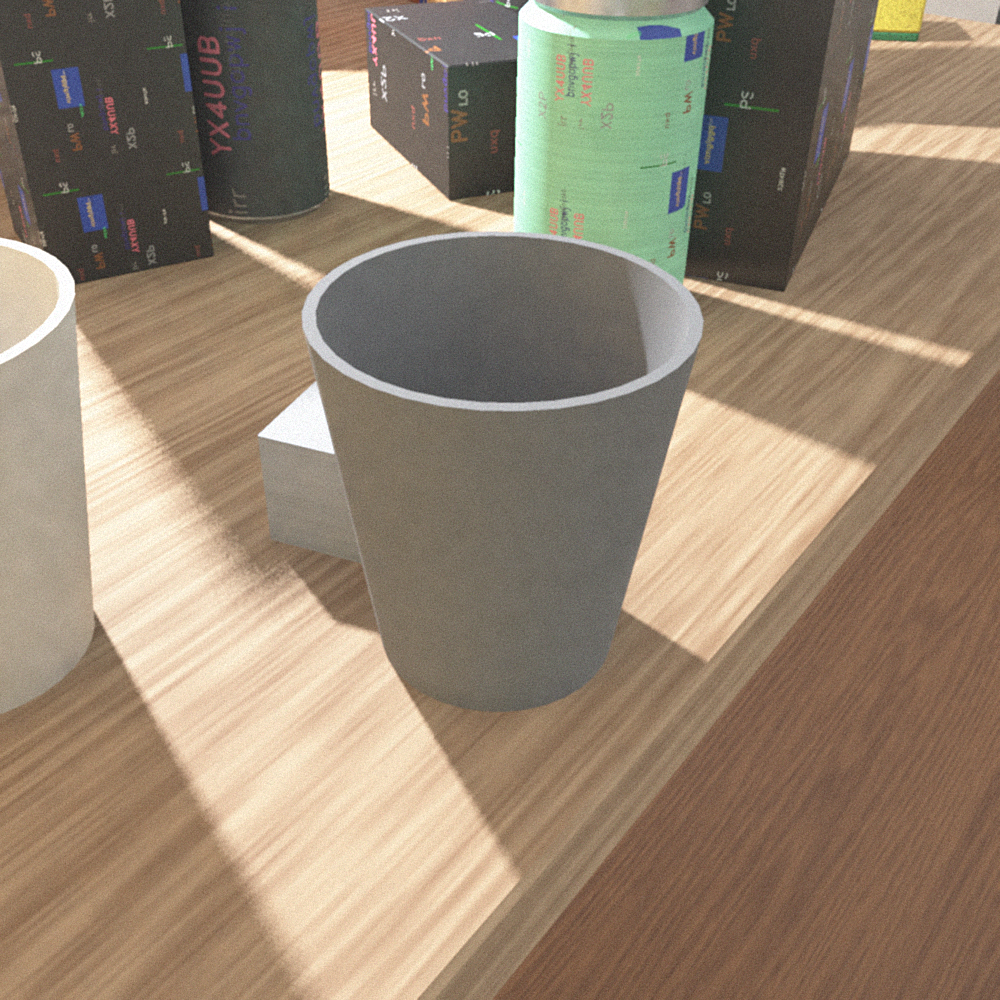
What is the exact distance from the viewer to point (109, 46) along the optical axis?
17.52 inches

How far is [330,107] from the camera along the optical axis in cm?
69.5

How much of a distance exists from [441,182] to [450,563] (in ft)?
1.205

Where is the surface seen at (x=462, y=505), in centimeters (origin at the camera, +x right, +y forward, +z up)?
(-0.8, 24.0, -0.1)

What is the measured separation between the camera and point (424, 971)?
0.230 m

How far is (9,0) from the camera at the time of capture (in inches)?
16.51

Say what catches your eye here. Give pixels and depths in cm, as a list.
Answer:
- box [447,91]: 54.2 cm

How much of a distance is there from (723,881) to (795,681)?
0.338 metres

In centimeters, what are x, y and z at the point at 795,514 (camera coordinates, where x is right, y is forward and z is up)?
(9.3, 36.0, -0.5)

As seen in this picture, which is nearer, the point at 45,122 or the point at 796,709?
the point at 45,122

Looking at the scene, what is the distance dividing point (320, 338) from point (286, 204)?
1.042 ft

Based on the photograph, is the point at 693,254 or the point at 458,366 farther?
the point at 693,254

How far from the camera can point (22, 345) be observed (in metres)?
0.238

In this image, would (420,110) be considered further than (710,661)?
Yes

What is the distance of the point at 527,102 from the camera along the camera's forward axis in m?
0.417

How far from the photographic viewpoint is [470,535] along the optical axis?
246 mm

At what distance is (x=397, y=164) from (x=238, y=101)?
12.4cm

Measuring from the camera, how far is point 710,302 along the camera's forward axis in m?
0.483
